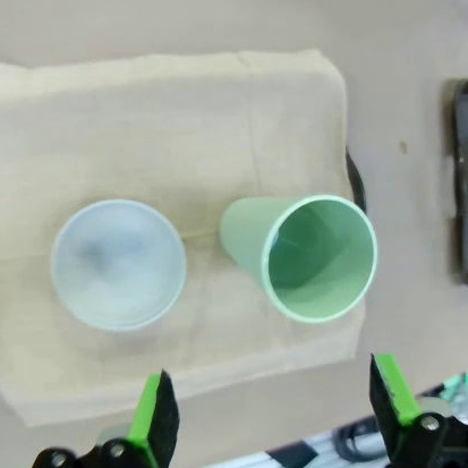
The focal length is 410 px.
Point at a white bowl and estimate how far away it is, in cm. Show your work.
Position in the image: (118, 253)
Edge pixels: (118, 200), (118, 330)
Apparent size = 330 - 200 = 130 px
Actual size ≈ 11.9 cm
Distance = focal length * actual size / apparent size = 410 * 11.9 / 130 = 37.5 cm
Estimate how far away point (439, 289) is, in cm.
55.3
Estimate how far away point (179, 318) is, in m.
0.412
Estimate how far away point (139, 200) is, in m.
0.374
